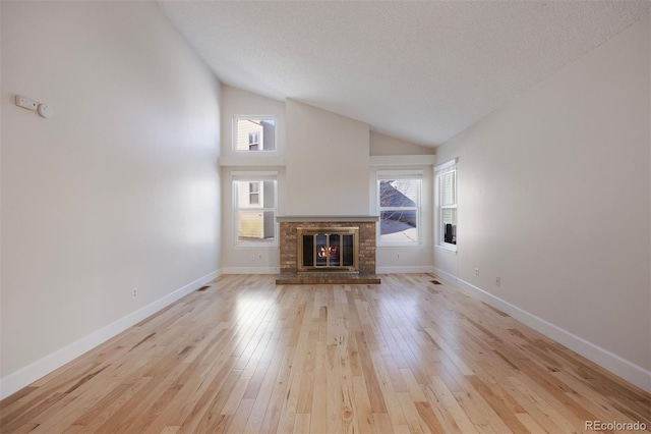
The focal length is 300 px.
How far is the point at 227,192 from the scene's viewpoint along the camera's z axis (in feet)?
20.0

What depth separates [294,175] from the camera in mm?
5695

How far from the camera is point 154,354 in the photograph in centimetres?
251

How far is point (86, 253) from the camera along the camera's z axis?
2584mm

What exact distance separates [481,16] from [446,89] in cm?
128

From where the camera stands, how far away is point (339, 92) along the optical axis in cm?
476

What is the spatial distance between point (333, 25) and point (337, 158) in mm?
2703

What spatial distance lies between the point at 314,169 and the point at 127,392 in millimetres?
4416

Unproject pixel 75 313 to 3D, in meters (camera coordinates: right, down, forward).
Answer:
(-2.03, 0.78, 2.46)

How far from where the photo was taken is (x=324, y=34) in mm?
3371

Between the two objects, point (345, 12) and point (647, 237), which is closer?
point (647, 237)

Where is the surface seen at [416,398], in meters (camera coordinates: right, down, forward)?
(0.55, 1.11, 1.84)

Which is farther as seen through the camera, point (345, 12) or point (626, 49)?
point (345, 12)

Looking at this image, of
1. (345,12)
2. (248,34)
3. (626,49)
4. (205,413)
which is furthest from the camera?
(248,34)

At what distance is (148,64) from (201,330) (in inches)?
121

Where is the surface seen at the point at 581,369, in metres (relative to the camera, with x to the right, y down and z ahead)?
(1.86, 1.11, 2.21)

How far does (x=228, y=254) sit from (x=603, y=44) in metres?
5.91

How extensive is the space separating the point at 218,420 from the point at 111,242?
6.85ft

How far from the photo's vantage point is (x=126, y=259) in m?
3.11

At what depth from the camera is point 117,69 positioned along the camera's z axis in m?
2.99

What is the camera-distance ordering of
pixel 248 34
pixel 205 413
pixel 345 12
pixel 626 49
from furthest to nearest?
pixel 248 34 → pixel 345 12 → pixel 626 49 → pixel 205 413

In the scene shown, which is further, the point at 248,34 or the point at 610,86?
the point at 248,34

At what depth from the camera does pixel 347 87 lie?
14.7 ft
